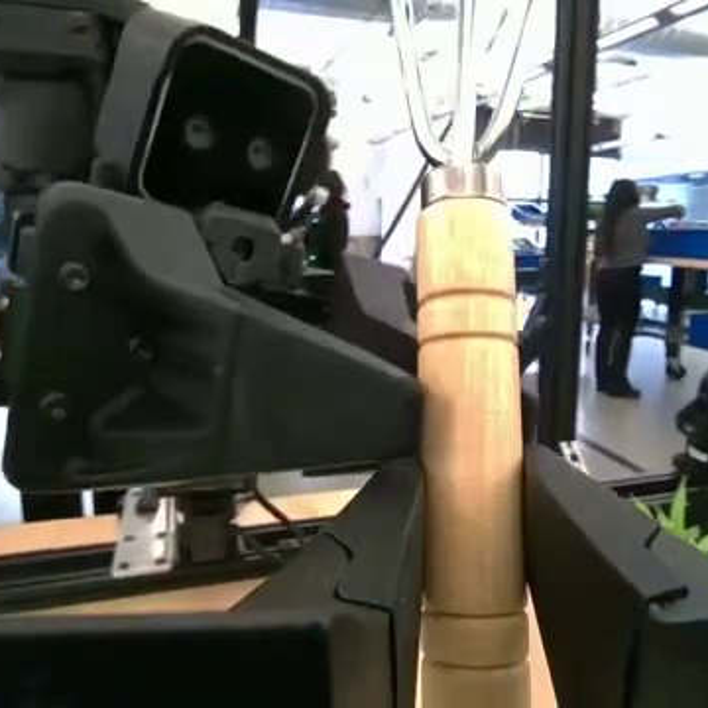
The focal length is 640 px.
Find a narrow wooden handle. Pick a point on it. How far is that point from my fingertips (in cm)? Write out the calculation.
Where the fingertips would meet: pixel (461, 471), depth ≈ 11.0 cm
Narrow wooden handle: pixel (465, 262), depth ≈ 10.1 cm
Ahead = object depth − fingertip depth = 10.1 − 11.0 = -0.9 cm
Right of the fingertips ≈ 0.0 cm
Down from the fingertips ≈ -3.5 cm
Straight-line distance = √(ahead² + right² + down²) = √((-0.9)² + 0.0² + (-3.5)²) = 3.6 cm
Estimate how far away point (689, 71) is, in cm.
491.8
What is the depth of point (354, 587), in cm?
6.2
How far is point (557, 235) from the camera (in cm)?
67.0
